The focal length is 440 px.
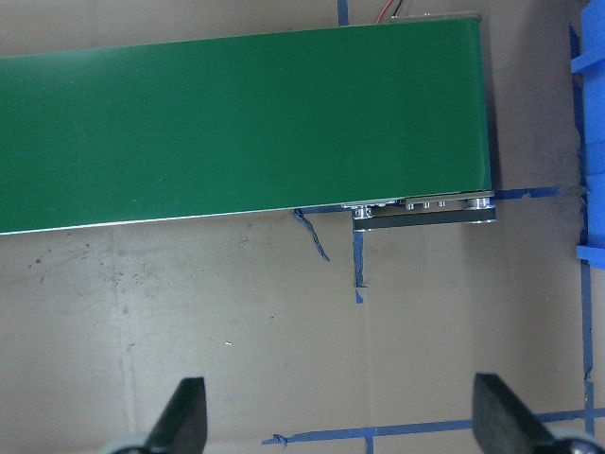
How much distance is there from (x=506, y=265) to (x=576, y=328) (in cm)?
10.2

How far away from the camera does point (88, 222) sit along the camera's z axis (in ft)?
1.240

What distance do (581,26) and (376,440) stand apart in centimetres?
47.9

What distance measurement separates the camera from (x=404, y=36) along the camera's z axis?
0.378 m

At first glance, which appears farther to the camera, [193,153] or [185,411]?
[193,153]

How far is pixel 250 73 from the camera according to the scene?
37.8 cm

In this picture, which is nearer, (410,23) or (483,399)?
(483,399)

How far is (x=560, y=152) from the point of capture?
0.456 metres

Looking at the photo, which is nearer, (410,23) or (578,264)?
(410,23)

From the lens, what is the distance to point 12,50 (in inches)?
17.47

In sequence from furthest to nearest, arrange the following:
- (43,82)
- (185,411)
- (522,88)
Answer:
(522,88), (43,82), (185,411)

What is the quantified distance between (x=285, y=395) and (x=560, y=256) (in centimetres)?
32.4

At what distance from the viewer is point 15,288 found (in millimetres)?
454

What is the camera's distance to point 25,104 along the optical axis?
1.235 ft

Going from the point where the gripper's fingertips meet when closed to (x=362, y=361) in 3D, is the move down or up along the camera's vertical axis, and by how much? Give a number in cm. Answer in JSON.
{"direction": "down", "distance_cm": 8.4}

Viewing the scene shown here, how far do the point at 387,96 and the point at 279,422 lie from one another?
0.344 metres

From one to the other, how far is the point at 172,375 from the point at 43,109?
0.929ft

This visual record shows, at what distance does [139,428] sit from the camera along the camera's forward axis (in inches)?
18.20

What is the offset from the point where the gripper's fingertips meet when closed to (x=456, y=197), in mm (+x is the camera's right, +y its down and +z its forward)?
(119, -83, 221)

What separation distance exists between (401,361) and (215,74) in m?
0.337

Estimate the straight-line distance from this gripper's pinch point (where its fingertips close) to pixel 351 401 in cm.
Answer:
33.1

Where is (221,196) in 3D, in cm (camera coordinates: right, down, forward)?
(-7.1, -2.7, 38.0)

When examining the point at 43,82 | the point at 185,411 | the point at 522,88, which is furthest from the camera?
the point at 522,88

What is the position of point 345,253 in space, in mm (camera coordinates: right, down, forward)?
(43, 27, 457)

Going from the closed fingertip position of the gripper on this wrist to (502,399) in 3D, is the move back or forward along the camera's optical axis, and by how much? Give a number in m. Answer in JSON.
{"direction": "back", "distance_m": 0.035}

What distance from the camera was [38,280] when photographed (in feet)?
1.489

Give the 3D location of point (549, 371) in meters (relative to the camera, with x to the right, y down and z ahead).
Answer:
(0.261, 0.153, 0.466)
